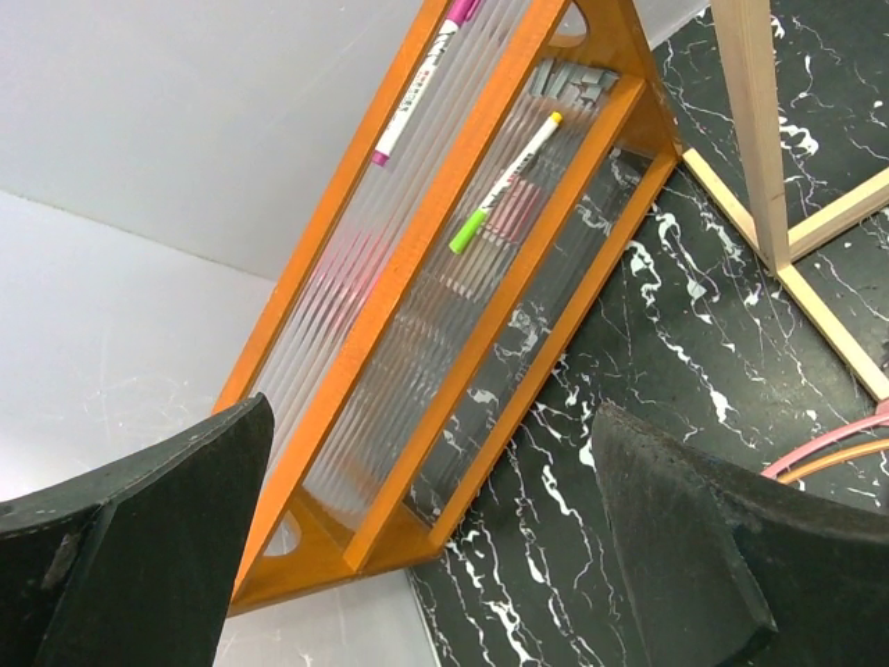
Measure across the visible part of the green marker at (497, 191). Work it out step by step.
Real size ≈ 14.1 cm
Opposite edges: (453, 250), (558, 112)
Size in pixels = √((558 - 453)² + (250 - 112)²) = 173 px
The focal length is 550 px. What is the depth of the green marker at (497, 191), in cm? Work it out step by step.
Distance = focal length × real size / size in pixels = 550 × 14.1 / 173 = 44.8 cm
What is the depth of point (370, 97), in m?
0.549
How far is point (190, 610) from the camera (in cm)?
10.1
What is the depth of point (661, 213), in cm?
54.5
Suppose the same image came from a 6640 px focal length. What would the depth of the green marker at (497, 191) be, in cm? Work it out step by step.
Distance = focal length × real size / size in pixels = 6640 × 14.1 / 173 = 541.2 cm
